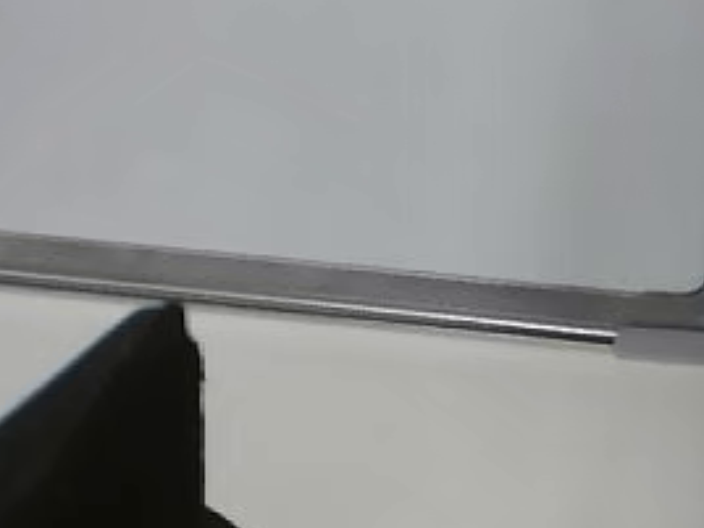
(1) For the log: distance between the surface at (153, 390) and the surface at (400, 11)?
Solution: approximately 12.6 inches
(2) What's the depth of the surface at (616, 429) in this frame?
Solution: approximately 15.2 inches
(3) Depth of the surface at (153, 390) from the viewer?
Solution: approximately 4.3 inches
